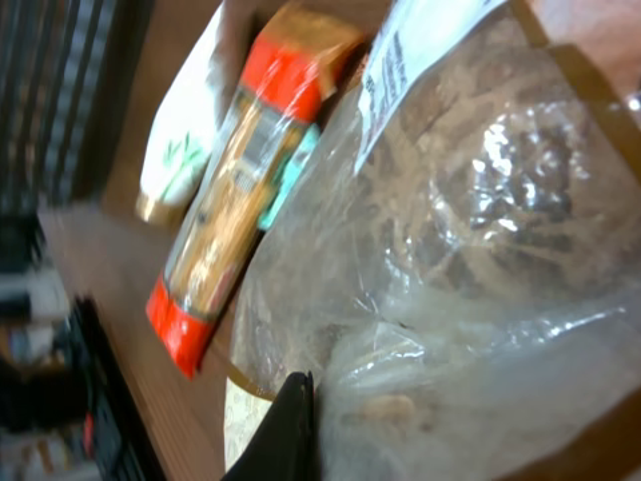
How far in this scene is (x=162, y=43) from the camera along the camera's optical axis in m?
0.52

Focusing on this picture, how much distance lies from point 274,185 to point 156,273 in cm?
22.9

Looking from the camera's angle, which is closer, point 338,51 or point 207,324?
point 338,51

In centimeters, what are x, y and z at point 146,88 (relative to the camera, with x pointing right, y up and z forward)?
(-22.0, 19.1, 54.1)

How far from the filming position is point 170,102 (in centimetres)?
38.2

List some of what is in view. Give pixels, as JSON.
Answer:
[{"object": "white label", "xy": [429, 48]}]

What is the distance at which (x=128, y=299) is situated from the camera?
52.2cm

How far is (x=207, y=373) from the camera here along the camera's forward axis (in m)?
0.39

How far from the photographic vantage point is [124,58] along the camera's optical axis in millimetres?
553

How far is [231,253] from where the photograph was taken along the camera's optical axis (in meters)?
0.35

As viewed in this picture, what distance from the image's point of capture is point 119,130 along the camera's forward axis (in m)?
0.59

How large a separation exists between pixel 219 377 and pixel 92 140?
38.2 centimetres

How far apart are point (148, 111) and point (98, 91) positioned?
82 millimetres

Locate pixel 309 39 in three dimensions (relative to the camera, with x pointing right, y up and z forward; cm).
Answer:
(-0.8, 14.0, 30.0)

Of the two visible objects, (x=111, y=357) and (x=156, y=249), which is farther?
(x=111, y=357)

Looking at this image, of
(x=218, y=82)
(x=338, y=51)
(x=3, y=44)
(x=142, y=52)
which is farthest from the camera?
(x=142, y=52)

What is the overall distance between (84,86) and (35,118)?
0.229 ft

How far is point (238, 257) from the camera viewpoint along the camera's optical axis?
13.73 inches
